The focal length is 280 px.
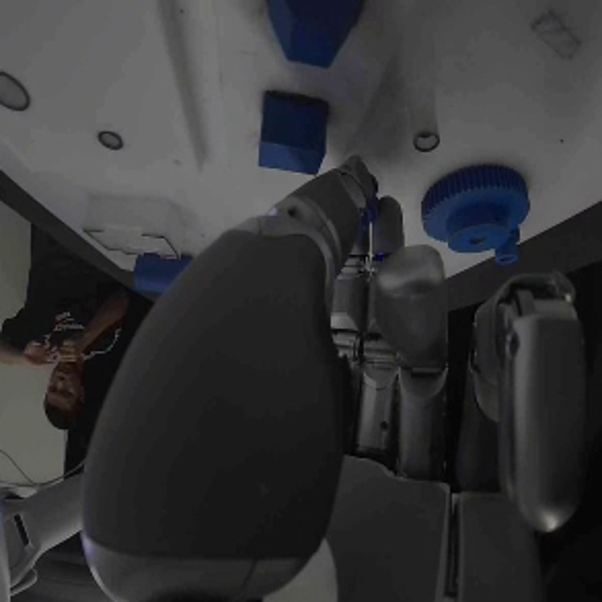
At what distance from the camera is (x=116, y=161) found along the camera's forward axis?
0.116 meters

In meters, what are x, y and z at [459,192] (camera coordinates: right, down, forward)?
(0.073, -0.040, 0.113)

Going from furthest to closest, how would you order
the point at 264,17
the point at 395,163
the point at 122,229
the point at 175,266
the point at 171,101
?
the point at 175,266
the point at 122,229
the point at 395,163
the point at 171,101
the point at 264,17

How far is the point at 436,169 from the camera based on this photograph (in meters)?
0.115

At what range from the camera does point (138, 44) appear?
0.062 metres

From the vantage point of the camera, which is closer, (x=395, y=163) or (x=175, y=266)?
(x=395, y=163)

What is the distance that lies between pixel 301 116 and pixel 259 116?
0.019 metres

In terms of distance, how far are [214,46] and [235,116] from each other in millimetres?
22

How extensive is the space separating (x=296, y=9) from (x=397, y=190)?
10.1 centimetres

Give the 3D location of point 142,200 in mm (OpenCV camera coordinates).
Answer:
(-105, -53, 164)

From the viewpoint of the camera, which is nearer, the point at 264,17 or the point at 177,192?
the point at 264,17

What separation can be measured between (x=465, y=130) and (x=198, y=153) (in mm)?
115

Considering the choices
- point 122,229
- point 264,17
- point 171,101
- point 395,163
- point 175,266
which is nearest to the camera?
point 264,17

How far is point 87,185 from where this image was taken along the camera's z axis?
0.461 feet

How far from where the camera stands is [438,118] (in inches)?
3.53

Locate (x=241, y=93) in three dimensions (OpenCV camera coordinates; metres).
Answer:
(-0.020, -0.055, 0.082)

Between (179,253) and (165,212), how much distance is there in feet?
0.140

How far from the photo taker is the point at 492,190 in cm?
10.5

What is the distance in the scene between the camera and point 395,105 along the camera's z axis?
89 millimetres

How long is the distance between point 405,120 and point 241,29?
6.5 centimetres

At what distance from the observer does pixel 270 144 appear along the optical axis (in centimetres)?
8.1

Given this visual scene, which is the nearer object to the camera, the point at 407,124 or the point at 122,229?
the point at 407,124

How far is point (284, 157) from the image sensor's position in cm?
8.6
